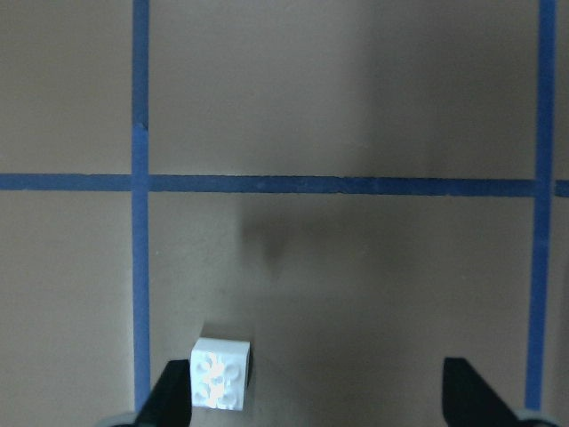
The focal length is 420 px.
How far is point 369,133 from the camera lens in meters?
0.234

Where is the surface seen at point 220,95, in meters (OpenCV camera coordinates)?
(-0.040, -0.065, 0.233)

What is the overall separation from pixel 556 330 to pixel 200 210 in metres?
0.224

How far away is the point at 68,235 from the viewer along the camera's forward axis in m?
0.247

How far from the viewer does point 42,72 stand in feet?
0.765

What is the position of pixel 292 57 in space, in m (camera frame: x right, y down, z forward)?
(0.000, -0.085, 0.229)

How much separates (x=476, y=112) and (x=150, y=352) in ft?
0.781

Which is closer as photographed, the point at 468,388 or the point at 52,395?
the point at 468,388

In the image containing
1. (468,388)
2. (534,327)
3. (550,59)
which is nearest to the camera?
(468,388)

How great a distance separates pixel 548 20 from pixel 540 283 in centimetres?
14.7

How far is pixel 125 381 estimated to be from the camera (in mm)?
259

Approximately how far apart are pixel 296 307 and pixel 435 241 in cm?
9.0

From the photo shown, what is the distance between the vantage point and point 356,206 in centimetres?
24.0

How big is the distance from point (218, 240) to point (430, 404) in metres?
0.164

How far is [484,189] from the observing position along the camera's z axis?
0.236m

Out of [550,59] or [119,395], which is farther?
[119,395]

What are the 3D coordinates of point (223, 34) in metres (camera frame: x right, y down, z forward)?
(-0.037, -0.098, 0.228)

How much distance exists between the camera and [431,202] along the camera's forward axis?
23.8cm

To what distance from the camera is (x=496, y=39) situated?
22.5 centimetres

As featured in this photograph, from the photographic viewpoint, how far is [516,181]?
23.5 cm

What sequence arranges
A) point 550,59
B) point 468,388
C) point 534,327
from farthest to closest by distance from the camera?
point 534,327, point 550,59, point 468,388

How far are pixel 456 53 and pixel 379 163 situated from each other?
0.072 meters
